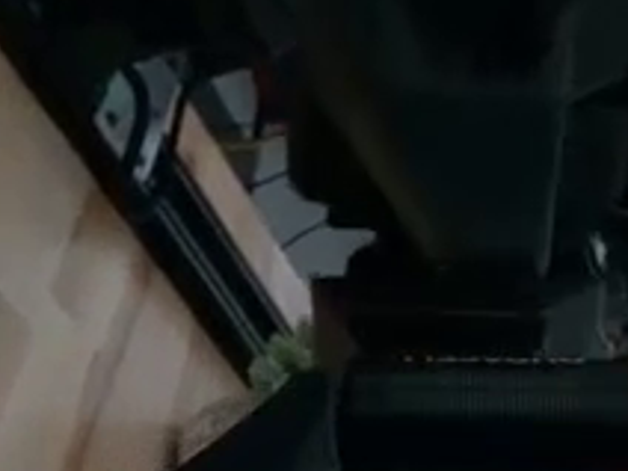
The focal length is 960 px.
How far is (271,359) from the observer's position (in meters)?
0.52

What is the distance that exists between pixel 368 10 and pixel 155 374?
1.438ft

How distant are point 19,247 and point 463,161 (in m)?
0.39

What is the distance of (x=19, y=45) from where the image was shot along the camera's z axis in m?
0.52

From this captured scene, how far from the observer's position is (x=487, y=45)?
0.14 meters

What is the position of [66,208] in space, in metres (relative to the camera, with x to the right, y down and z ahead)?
(-0.128, -0.014, 0.533)

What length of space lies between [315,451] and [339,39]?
3.08 inches

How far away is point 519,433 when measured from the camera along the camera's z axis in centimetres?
10.0

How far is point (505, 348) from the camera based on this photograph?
0.557 ft

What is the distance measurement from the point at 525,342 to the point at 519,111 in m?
0.06

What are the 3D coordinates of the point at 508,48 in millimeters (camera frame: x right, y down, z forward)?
(29, -28, 142)

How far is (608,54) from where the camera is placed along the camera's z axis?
154 millimetres

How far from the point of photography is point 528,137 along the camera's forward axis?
0.13m

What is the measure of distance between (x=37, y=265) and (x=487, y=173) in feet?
1.30

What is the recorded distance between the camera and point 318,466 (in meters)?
0.09

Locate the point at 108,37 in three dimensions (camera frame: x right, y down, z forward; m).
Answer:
(-0.106, -0.105, 0.529)

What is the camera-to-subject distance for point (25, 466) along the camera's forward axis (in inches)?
16.94
